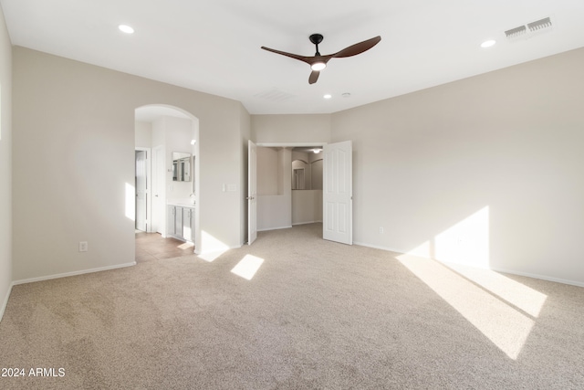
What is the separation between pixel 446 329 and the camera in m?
2.13

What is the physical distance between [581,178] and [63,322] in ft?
18.3

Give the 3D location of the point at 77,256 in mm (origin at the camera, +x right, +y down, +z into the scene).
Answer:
(-2789, 793, 3365)

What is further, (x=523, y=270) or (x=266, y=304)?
(x=523, y=270)

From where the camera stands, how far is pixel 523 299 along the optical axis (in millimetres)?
2721

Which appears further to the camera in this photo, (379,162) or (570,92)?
(379,162)

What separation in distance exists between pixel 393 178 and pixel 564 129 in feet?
7.25

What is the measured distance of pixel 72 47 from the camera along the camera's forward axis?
3051mm

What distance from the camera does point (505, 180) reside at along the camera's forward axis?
3564mm

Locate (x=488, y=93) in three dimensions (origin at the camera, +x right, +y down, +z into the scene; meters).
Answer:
(2.78, -1.43, 3.67)

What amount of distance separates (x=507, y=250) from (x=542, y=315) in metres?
1.40

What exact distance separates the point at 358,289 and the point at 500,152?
2796mm

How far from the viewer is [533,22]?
2.58m

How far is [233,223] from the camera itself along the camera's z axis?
192 inches

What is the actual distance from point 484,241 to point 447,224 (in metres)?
0.53

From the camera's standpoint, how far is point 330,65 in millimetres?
3469

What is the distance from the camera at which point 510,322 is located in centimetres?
224

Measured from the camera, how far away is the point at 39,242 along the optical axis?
123 inches

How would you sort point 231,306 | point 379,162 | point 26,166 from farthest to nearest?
1. point 379,162
2. point 26,166
3. point 231,306

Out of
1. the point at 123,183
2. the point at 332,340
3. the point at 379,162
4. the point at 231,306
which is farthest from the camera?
the point at 379,162

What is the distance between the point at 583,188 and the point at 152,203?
7792 millimetres

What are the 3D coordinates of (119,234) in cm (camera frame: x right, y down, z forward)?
(-244, 55, 365)
